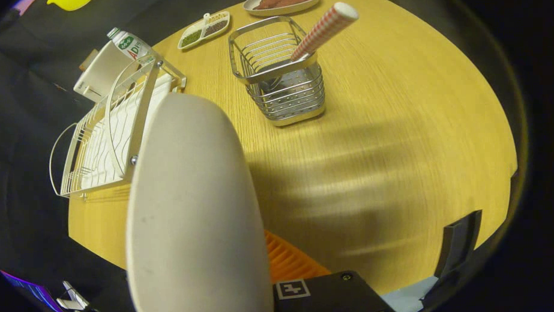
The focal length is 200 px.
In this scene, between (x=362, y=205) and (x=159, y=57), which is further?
(x=159, y=57)

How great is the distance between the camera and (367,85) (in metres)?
0.22

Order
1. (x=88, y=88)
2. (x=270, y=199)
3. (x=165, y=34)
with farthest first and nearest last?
(x=165, y=34)
(x=88, y=88)
(x=270, y=199)

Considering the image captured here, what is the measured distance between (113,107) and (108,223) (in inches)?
15.26

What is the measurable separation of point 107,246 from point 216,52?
0.55 metres

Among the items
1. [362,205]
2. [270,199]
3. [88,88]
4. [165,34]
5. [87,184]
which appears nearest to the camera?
[362,205]

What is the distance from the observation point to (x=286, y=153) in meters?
0.22

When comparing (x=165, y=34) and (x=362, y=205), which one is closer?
(x=362, y=205)

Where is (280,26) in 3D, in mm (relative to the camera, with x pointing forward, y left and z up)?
(317, -23, 298)

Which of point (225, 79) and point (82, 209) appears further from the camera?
point (82, 209)

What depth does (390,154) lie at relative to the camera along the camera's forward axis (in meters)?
0.18

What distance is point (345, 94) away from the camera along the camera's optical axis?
0.22 metres

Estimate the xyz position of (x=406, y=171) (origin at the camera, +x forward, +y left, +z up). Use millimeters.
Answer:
(169, -134, -18)

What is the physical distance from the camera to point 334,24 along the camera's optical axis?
0.08m

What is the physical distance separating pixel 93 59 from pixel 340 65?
0.65 meters

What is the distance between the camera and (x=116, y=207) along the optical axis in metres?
0.29

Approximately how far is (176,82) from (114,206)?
1.063ft

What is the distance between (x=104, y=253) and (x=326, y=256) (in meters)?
0.46

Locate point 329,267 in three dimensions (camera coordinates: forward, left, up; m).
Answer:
(0.159, -0.057, -0.122)

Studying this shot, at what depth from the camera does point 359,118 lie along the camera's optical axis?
0.20 m

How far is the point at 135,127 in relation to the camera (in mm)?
192

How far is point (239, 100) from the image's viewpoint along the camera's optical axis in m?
0.27

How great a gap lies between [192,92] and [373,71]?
303 mm
